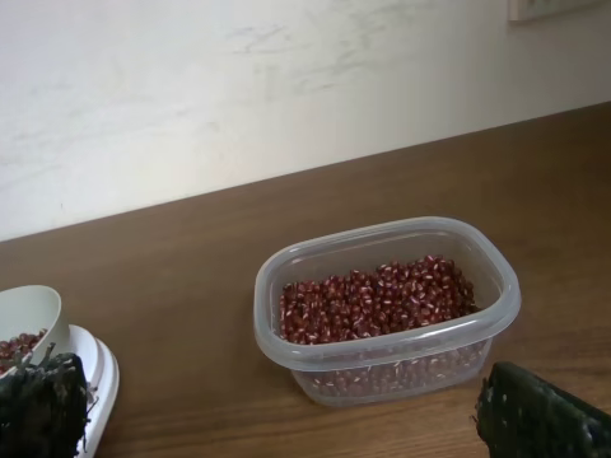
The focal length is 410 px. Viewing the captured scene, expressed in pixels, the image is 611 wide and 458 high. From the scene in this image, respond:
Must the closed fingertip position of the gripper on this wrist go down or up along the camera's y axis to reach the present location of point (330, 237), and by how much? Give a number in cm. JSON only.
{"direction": "up", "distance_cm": 2.8}

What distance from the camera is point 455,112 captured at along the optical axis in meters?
0.613

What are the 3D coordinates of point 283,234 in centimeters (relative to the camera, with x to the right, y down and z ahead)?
(-2.6, 0.7, 48.4)

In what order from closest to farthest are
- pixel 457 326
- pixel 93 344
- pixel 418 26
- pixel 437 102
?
1. pixel 457 326
2. pixel 93 344
3. pixel 418 26
4. pixel 437 102

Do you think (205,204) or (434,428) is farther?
(205,204)

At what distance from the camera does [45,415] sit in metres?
0.077

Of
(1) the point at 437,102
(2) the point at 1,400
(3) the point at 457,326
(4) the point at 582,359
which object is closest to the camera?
(2) the point at 1,400

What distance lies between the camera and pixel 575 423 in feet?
0.221

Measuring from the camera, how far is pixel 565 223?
400 millimetres

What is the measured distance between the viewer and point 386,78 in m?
0.579

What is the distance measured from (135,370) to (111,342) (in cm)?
5.4

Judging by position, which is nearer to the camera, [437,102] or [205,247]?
[205,247]

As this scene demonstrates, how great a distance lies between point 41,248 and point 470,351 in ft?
1.941

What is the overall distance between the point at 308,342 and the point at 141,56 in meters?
0.459

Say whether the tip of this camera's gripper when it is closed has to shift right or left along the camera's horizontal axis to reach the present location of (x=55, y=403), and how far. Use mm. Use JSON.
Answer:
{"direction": "left", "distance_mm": 46}

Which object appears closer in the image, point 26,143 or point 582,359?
point 582,359

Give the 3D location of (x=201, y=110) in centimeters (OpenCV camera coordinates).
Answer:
(-14.6, -16.7, 57.4)

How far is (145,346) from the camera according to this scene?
1.203 feet

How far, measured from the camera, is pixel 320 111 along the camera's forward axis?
1.941ft

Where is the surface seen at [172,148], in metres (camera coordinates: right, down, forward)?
(-0.195, -0.118, 0.596)

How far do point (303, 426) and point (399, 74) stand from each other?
480 mm

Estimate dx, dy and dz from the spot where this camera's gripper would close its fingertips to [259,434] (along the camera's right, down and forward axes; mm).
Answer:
(-27, 102, 178)

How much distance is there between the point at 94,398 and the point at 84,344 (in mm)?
52

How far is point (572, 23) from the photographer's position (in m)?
0.568

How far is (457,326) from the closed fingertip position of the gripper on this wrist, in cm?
15.4

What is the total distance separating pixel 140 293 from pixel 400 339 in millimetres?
315

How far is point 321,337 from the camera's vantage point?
0.879ft
